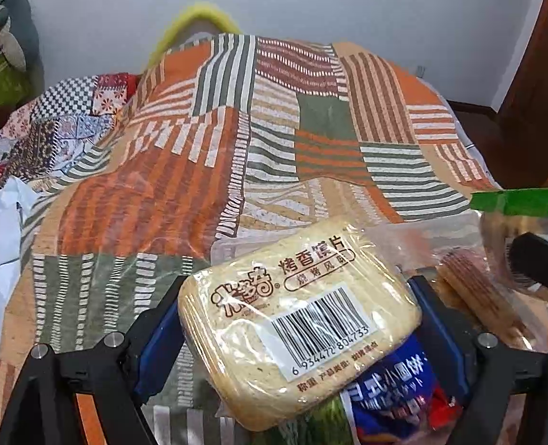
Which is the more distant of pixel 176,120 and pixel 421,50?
Pixel 421,50
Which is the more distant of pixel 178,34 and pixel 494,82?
Pixel 494,82
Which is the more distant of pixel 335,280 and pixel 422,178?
Pixel 422,178
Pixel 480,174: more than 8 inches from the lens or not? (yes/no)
Yes
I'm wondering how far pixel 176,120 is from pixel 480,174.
20.5 inches
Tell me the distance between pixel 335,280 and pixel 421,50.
72.2 inches
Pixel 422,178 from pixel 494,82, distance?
80.1 inches
